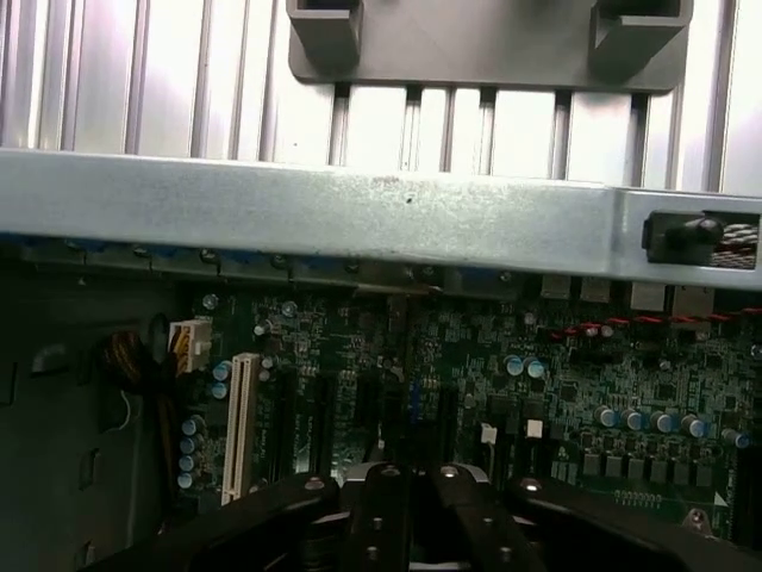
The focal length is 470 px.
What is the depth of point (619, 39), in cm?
21.7
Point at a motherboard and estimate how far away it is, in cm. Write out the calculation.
Position in the image: (623, 404)
Opposite edges: (182, 390), (753, 419)
Span in the image = sqrt((753 - 182)**2 + (419 - 390)**2) = 572 px
Actual span ~ 28.2 cm
Distance from the camera = focal length * actual span / span in the image = 470 * 28.2 / 572 = 23.2 cm
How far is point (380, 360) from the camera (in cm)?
23.6
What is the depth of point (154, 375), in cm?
18.6
